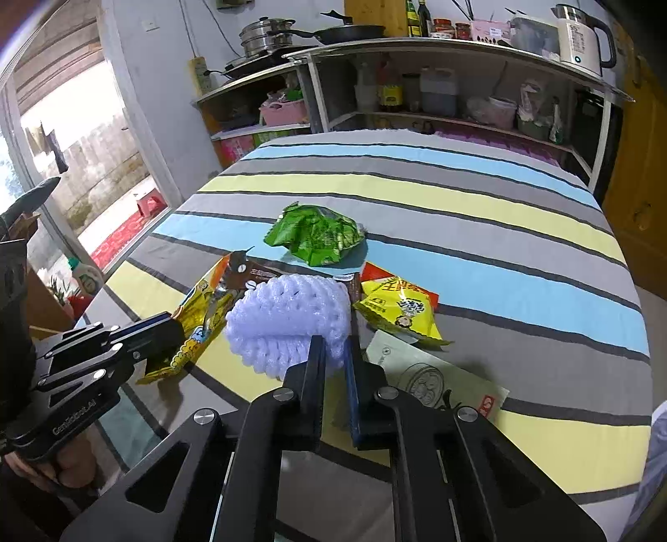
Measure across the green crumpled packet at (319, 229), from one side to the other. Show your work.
Physical size ≈ 4.4 cm
Edges: (304, 262), (330, 209)
Size in the image = √((330 − 304)² + (262 − 209)²) = 59 px
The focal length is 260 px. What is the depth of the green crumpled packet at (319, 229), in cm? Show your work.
Depth = focal length × physical size / size in the image = 260 × 4.4 / 59 = 19.4 cm
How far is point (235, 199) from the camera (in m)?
0.30
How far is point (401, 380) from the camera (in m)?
0.12
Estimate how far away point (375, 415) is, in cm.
7.1
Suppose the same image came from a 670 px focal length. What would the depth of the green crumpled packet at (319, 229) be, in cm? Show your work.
Depth = focal length × physical size / size in the image = 670 × 4.4 / 59 = 50.0 cm
